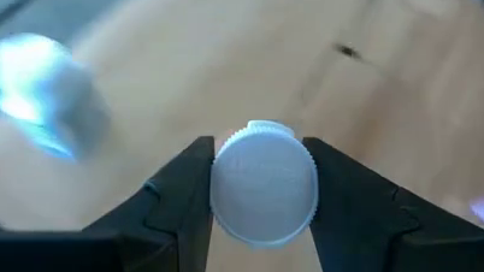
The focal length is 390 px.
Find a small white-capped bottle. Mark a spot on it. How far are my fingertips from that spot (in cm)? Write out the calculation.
Where the fingertips would meet: pixel (265, 156), depth ≈ 11.0 cm
Small white-capped bottle: pixel (46, 95), depth ≈ 22.8 cm
Forward = object depth - fingertip depth = 22.8 - 11.0 = 11.8 cm
Right of the fingertips ≈ -11.7 cm
Down from the fingertips ≈ -1.5 cm
Straight-line distance = sqrt(forward^2 + right^2 + down^2) = sqrt(11.8^2 + (-11.7)^2 + (-1.5)^2) = 16.7 cm
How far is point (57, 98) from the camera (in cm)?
23.3
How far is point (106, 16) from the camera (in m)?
0.368
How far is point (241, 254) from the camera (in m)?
0.383
